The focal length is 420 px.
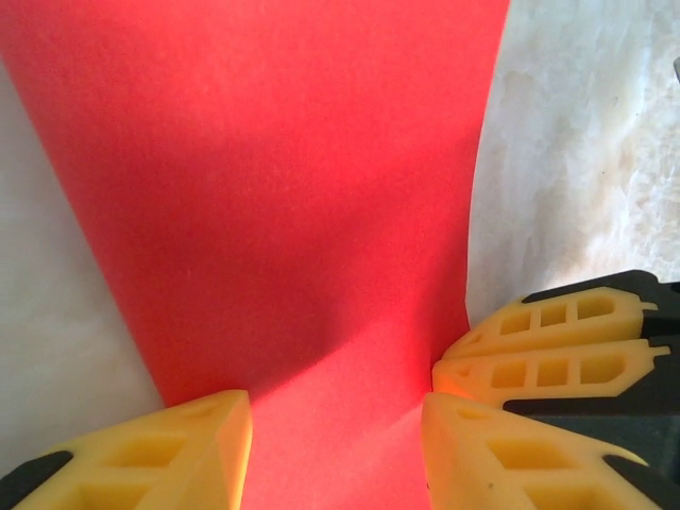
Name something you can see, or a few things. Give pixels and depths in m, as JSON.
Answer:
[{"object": "red paper", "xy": [287, 191], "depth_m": 0.093}]

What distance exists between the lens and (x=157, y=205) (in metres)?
0.077

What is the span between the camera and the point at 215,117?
0.262 ft

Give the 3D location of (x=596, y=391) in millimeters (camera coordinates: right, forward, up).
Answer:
(59, 93, -30)

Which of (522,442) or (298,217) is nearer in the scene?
(522,442)

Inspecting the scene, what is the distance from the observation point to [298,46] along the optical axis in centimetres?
8.8

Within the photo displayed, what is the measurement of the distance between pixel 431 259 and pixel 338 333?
0.040m

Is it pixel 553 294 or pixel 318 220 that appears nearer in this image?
pixel 318 220

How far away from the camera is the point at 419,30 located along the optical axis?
0.109 meters

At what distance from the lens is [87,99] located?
67 mm

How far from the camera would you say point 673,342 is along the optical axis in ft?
0.314

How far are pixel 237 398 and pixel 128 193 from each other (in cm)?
4.4

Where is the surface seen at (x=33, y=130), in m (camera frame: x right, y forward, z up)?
(-0.046, 0.064, 0.020)

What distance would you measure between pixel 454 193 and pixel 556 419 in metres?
0.069

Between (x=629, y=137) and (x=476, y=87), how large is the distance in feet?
0.468

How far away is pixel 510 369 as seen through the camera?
11.6 centimetres

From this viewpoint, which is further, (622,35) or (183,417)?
(622,35)

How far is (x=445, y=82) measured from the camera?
4.69 inches
